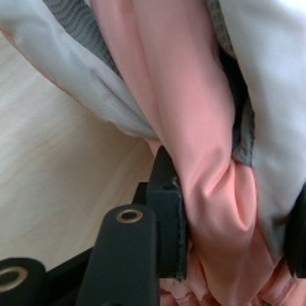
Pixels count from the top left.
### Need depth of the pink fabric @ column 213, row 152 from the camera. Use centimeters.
7.5 cm.

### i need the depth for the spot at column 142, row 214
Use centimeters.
7.1 cm.

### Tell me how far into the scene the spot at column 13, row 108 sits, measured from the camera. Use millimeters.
165 mm.

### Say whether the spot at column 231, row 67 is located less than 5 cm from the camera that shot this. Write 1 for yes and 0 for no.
0

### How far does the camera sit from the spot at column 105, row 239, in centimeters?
6.4 cm.

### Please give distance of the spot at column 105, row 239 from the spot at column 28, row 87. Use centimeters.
12.9 cm.

